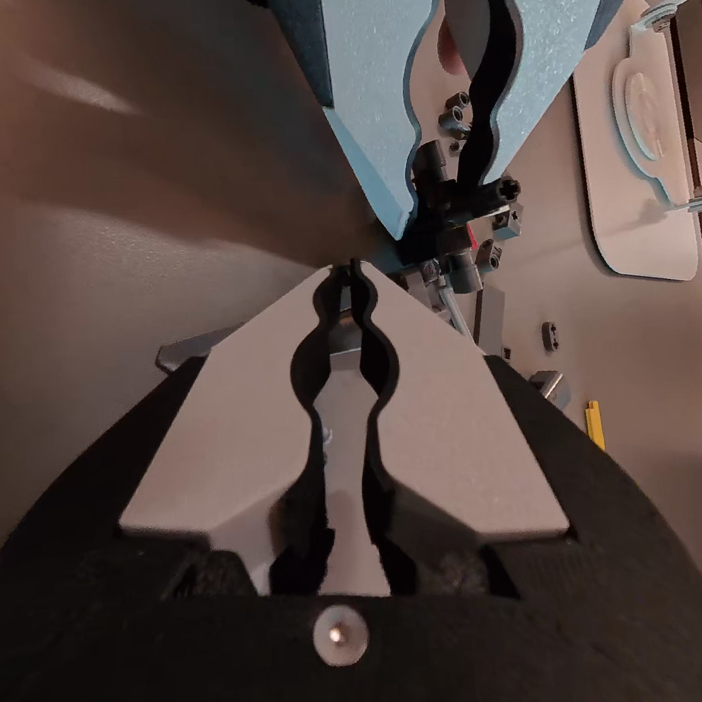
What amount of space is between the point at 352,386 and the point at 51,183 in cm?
10.6

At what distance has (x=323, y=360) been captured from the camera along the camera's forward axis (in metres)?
0.106

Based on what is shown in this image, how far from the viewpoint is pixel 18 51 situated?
108 millimetres

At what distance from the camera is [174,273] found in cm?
12.9

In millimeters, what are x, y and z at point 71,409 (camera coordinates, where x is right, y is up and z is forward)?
(-68, -13, 114)

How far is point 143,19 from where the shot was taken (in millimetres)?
127

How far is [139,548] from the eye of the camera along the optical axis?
6.3 centimetres

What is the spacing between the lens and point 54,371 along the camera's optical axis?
112mm

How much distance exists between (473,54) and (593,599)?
14.7cm

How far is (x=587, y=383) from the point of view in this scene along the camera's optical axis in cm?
26.1

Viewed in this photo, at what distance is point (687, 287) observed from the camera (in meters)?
0.362

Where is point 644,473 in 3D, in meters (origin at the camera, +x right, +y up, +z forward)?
(0.178, -0.072, 0.292)

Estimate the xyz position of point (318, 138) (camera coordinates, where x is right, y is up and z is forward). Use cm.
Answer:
(-1.2, 7.7, 16.2)

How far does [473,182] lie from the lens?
0.145 meters

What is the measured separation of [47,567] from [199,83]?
13.3 centimetres
